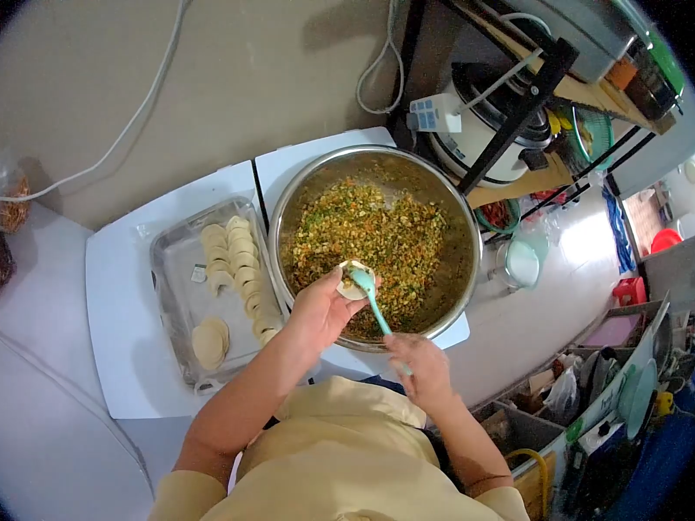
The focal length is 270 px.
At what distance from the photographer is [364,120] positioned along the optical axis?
2.028 feet

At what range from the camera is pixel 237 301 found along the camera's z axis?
488 mm

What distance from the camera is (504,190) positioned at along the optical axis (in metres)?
0.594

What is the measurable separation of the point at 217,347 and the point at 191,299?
4.74 inches

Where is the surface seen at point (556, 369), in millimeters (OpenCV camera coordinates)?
(1275, 631, 1134)

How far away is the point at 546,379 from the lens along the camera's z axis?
41.51 inches

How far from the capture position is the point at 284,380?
0.972 ft

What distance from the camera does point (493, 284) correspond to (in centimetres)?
139.9

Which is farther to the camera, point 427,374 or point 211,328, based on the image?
point 211,328

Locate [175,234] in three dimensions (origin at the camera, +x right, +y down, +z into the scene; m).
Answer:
(-0.367, -0.059, 0.485)

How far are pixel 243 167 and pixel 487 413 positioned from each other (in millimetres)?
1389

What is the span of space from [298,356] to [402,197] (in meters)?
0.377

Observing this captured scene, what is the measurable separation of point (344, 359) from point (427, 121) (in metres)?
0.495

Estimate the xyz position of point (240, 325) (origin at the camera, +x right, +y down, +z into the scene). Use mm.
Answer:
(-206, 125, 476)

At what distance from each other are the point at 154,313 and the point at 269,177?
0.388 meters

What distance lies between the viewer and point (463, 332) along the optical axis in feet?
1.629

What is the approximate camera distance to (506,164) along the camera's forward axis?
0.443m

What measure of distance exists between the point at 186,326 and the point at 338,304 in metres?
0.343

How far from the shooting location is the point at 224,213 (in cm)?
50.6
